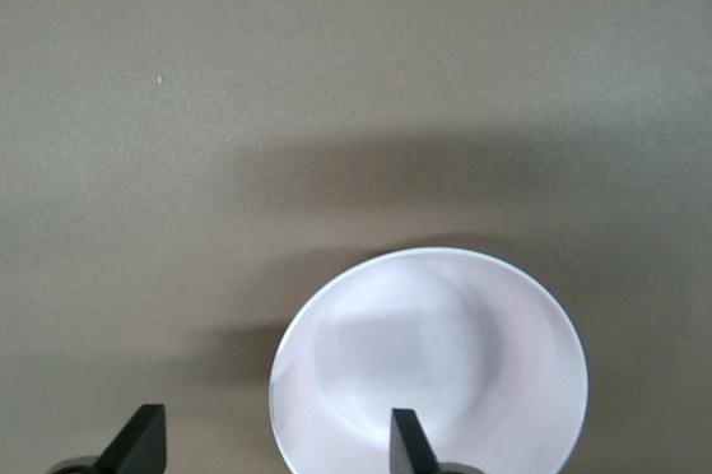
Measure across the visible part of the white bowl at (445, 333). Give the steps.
True size ≈ 11.9 cm
Opposite edges: (272, 414), (582, 353)
Apparent size = √((582 - 272)² + (414 - 353)²) = 316 px
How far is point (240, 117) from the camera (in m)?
0.207
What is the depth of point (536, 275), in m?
0.218
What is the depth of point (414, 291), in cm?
21.9
